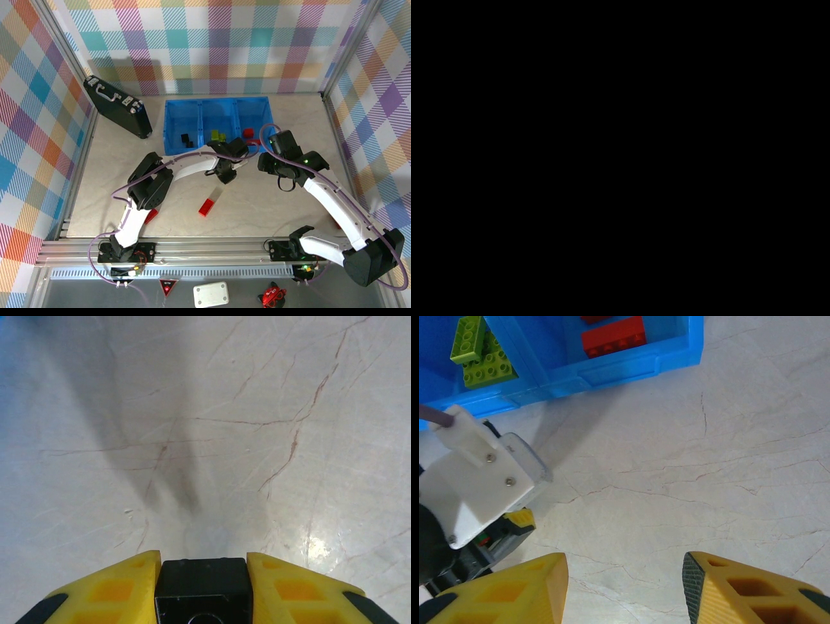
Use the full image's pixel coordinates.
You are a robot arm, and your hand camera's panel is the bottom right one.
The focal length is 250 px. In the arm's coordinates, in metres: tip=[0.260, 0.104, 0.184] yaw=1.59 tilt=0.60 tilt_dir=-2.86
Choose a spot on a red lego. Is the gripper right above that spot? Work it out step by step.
Red lego: pixel (613, 335)
Going straight down, the gripper lands at: (654, 524)
Gap right in the picture ≈ -0.032 m
Gap up in the picture ≈ 0.187 m
Picture right, in the arm's axes = (cos(yaw), sin(yaw)) = (cos(1.59), sin(1.59)) = (-0.019, 1.000)
Picture up, in the arm's axes = (-sin(yaw), cos(yaw)) = (-1.000, -0.019)
Move = gap right × picture right + gap up × picture up = -0.032 × (-0.019, 1.000) + 0.187 × (-1.000, -0.019) = (-0.186, -0.036) m
Target = tip + move = (0.260, 0.104) + (-0.186, -0.036) = (0.074, 0.068) m
Length of the move = √((-0.186)² + (-0.036)²) = 0.189 m
Lined up (within 0.02 m)? 0.189 ≥ 0.02, so no
